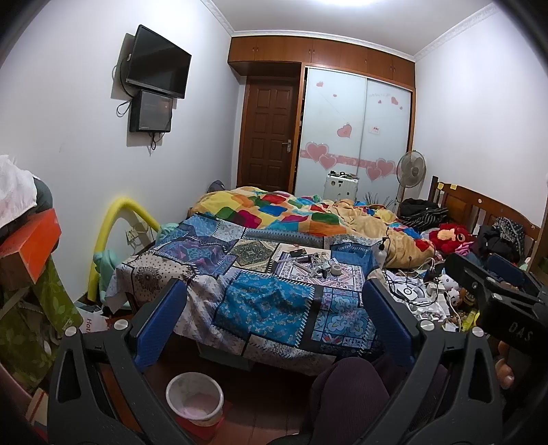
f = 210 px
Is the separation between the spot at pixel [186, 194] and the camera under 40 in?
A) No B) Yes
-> A
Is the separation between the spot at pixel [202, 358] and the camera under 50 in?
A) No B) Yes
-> B
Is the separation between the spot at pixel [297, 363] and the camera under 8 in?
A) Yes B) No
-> B
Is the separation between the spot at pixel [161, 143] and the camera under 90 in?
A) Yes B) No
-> A
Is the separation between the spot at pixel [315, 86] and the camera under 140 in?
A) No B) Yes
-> B
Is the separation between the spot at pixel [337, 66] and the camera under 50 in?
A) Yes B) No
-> B
